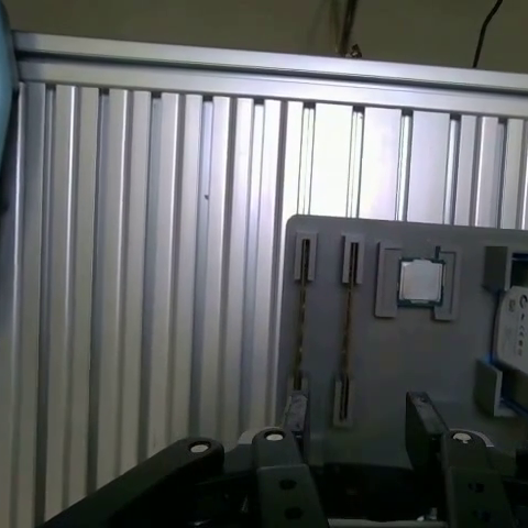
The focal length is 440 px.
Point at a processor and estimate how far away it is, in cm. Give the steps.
Position in the image: (422, 282)
Edge pixels: (399, 279), (442, 283)
Size in pixels = √((442 − 399)² + (283 − 279)²) = 43 px
True size ≈ 3.3 cm
Distance from the camera = focal length × true size / size in pixels = 440 × 3.3 / 43 = 33.8 cm
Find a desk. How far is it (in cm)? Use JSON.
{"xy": [139, 275], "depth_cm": 34.2}
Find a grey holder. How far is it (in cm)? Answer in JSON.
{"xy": [416, 352], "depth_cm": 34.7}
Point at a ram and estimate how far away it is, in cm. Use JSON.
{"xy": [348, 331], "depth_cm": 34.0}
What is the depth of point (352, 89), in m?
0.341
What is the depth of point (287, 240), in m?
0.337
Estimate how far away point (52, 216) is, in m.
0.336
